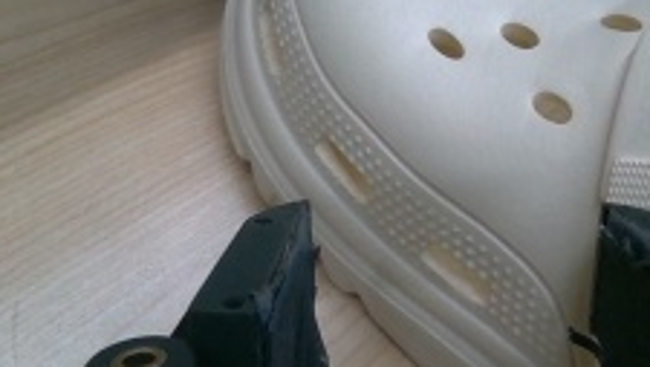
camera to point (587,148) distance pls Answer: Looks like 12.1 centimetres.
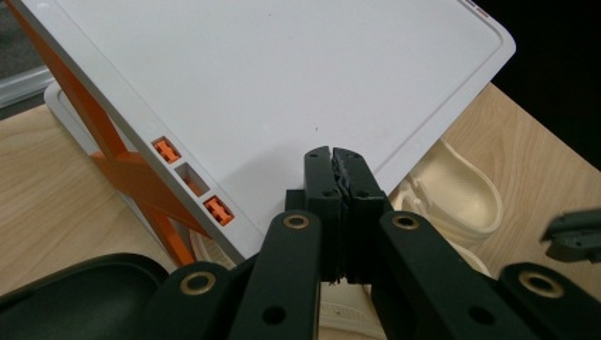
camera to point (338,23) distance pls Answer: Looks like 16.4 centimetres.
